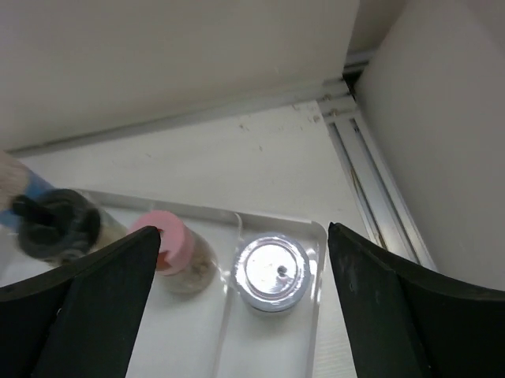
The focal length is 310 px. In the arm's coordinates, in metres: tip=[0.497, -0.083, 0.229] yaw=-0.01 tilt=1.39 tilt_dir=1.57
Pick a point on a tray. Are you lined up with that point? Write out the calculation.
Tray: pixel (202, 335)
Where the gripper would land if lowered straight down: (255, 282)
Offset right in the image ~ -0.058 m
Offset up in the image ~ -0.028 m
Image right, in the arm's axes = (cos(yaw), sin(yaw)) = (cos(-0.01), sin(-0.01)) = (1.000, -0.010)
Image up, in the arm's axes = (-sin(yaw), cos(yaw)) = (0.010, 1.000)
Move = offset right * image right + offset up * image up = -0.058 * (1.000, -0.010) + (-0.028) * (0.010, 1.000) = (-0.058, -0.027) m
New position = tip + move = (0.497, -0.083) + (-0.058, -0.027) = (0.439, -0.110) m
Distance to move = sqrt((-0.058)**2 + (-0.027)**2) = 0.064 m
Lined up (within 0.02 m)? 0.064 >= 0.02, so no
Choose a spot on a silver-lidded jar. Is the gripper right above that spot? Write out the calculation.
Silver-lidded jar: pixel (271, 272)
Where the gripper would land if lowered straight down: (255, 282)
Offset right in the image ~ 0.013 m
Offset up in the image ~ 0.007 m
Image right, in the arm's axes = (cos(yaw), sin(yaw)) = (cos(-0.01), sin(-0.01)) = (1.000, -0.010)
Image up, in the arm's axes = (-sin(yaw), cos(yaw)) = (0.010, 1.000)
Move = offset right * image right + offset up * image up = 0.013 * (1.000, -0.010) + 0.007 * (0.010, 1.000) = (0.013, 0.007) m
New position = tip + move = (0.497, -0.083) + (0.013, 0.007) = (0.510, -0.076) m
Distance to move = sqrt(0.013**2 + 0.007**2) = 0.015 m
Lined up (within 0.02 m)? 0.015 < 0.02, so yes
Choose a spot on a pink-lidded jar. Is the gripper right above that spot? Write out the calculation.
Pink-lidded jar: pixel (186, 264)
Where the gripper would land if lowered straight down: (255, 282)
Offset right in the image ~ -0.056 m
Offset up in the image ~ 0.018 m
Image right, in the arm's axes = (cos(yaw), sin(yaw)) = (cos(-0.01), sin(-0.01)) = (1.000, -0.010)
Image up, in the arm's axes = (-sin(yaw), cos(yaw)) = (0.010, 1.000)
Move = offset right * image right + offset up * image up = -0.056 * (1.000, -0.010) + 0.018 * (0.010, 1.000) = (-0.056, 0.019) m
New position = tip + move = (0.497, -0.083) + (-0.056, 0.019) = (0.441, -0.064) m
Distance to move = sqrt((-0.056)**2 + 0.019**2) = 0.059 m
Lined up (within 0.02 m)? 0.059 >= 0.02, so no
